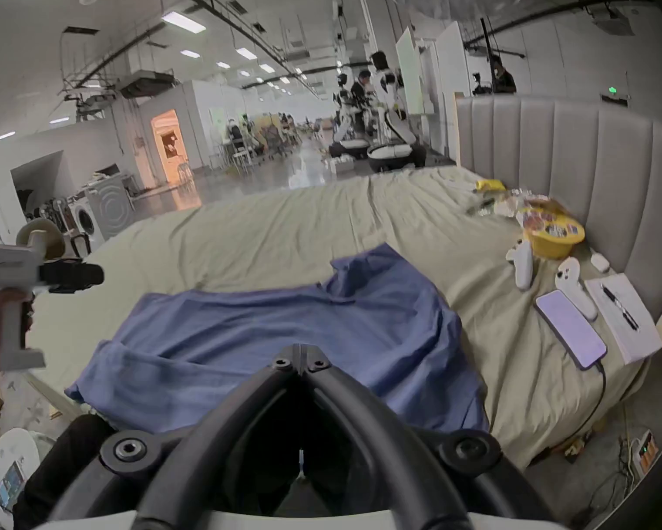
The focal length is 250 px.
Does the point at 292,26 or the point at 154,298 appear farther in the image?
the point at 292,26

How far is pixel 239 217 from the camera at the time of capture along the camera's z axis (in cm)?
89.8

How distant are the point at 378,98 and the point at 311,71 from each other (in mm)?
5114

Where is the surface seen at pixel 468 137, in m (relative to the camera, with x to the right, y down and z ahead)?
(0.639, -0.546, 0.907)

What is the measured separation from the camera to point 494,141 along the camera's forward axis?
72.9 centimetres

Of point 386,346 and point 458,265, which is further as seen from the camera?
point 458,265

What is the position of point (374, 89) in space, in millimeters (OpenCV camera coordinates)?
(595, -2084, 2451)

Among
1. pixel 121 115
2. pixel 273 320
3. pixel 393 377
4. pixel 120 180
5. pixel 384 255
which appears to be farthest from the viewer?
pixel 121 115

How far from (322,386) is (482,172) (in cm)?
110.8

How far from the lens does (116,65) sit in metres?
3.559

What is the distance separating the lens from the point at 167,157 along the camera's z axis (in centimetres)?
598.3

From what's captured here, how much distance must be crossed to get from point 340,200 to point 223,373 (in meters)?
0.725

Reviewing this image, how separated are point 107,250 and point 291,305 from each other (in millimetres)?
1142

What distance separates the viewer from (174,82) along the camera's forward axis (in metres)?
4.938

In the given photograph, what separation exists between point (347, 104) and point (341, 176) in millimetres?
1265

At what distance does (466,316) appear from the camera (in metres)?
0.359

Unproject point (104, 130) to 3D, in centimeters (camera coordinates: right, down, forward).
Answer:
(-673.8, -393.3, 445.0)

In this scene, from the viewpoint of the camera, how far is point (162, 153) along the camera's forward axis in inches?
229.68

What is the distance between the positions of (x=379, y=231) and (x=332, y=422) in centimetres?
59.9

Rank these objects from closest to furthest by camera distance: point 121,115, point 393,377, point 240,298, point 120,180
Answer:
point 393,377 < point 240,298 < point 120,180 < point 121,115

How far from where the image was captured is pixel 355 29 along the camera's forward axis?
486.6 centimetres

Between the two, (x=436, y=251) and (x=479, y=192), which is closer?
(x=436, y=251)

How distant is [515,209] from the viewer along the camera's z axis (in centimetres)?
54.4
